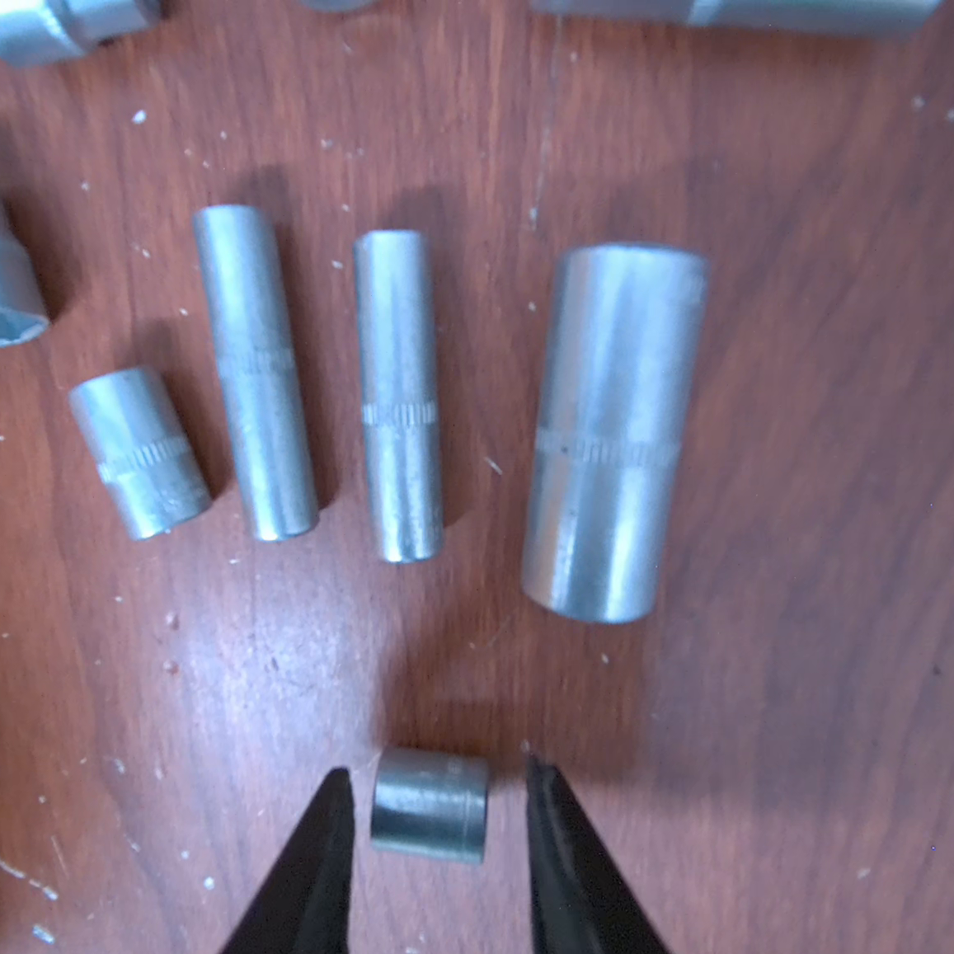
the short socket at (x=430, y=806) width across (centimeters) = 2.0
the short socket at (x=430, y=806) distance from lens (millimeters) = 95
